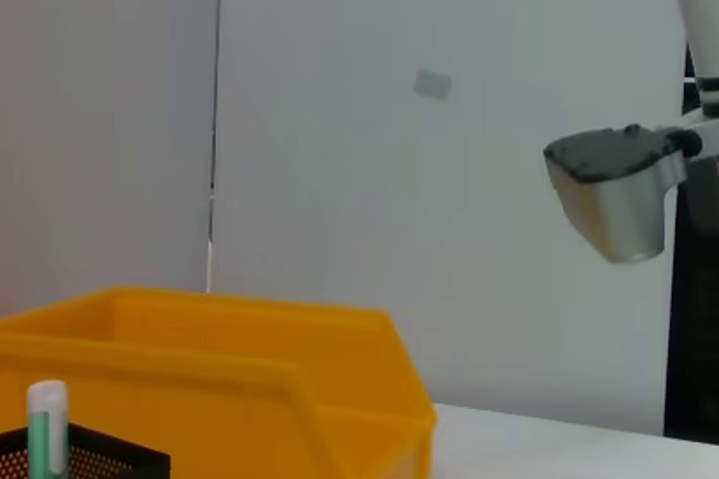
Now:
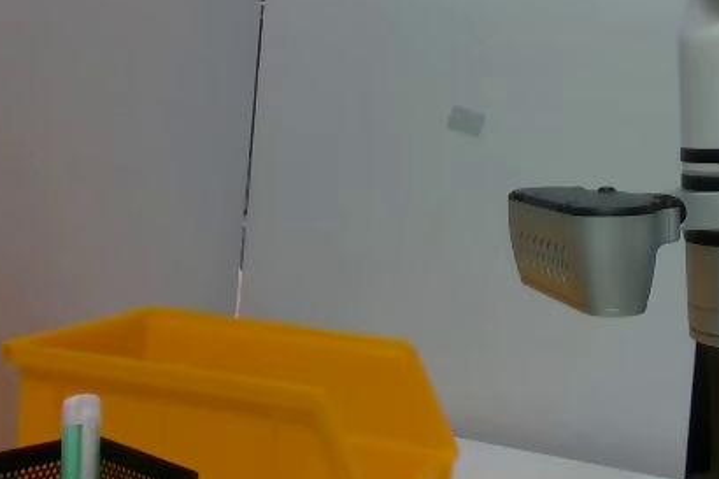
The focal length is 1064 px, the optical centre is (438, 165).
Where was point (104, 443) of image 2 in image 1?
[72, 428]
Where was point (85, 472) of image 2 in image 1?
[53, 460]
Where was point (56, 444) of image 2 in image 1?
[23, 433]
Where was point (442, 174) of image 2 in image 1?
[410, 140]
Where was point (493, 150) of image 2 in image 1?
[461, 113]
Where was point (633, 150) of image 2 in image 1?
[602, 108]
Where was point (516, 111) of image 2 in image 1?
[483, 73]
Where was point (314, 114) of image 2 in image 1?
[278, 84]
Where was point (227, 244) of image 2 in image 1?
[194, 219]
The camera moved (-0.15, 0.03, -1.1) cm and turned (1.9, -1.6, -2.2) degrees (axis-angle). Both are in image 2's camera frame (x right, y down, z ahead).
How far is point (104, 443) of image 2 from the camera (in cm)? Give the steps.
Same point in image 1: (72, 428)
Lens distortion: small
Corrected for the turn = (72, 428) rotated by (-1.9, 1.6, 2.2) degrees = (92, 449)
Parallax in x = 92 - 104 = -12 px
Pixels from centre = 92 - 438 = -346 px
Depth = (focal length * move right - pixels from centre * move ahead) / parallax = (1064 * (-0.15) - (-346) * (-1.1)) / (-12) = (-159.6 - 380.6) / (-12) = -540.2 / (-12) = 45.0 cm
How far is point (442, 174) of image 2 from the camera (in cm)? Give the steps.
Same point in image 1: (410, 140)
Lens distortion: small
Corrected for the turn = (410, 140) rotated by (-1.9, 1.6, 2.2) degrees = (440, 175)
Parallax in x = 440 - 442 = -2 px, too small to triangulate
Depth ~ 90.8 cm
